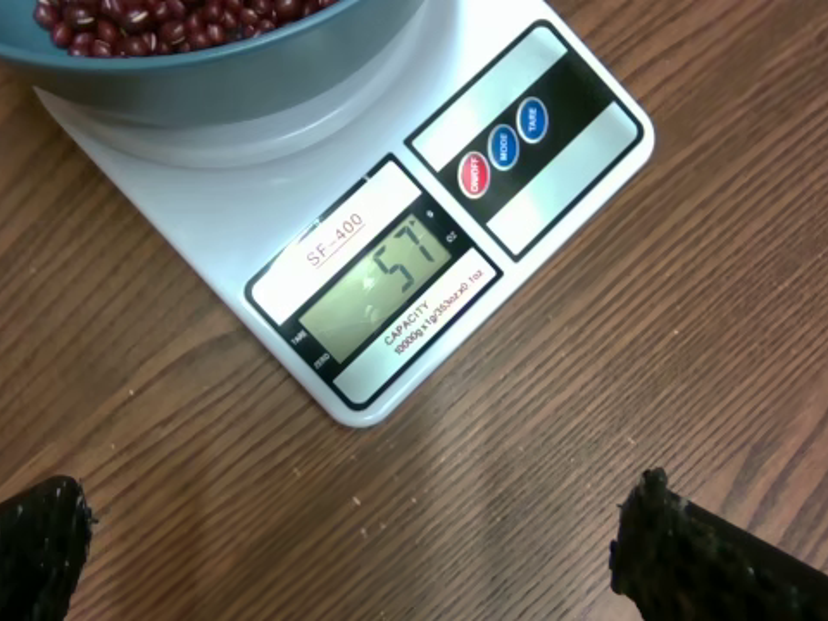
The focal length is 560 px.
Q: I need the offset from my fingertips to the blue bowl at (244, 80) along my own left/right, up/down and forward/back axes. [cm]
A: left by 2.5 cm, up by 6.4 cm and forward by 6.1 cm
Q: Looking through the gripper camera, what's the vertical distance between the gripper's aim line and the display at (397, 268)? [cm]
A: up by 0.4 cm
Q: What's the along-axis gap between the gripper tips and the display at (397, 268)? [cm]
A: about 10.0 cm
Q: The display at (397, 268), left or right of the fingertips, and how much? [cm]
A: right by 1.2 cm
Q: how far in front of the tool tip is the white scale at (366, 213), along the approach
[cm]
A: about 10.8 cm
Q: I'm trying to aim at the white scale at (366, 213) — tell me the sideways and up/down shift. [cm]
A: right by 0.2 cm and up by 2.1 cm
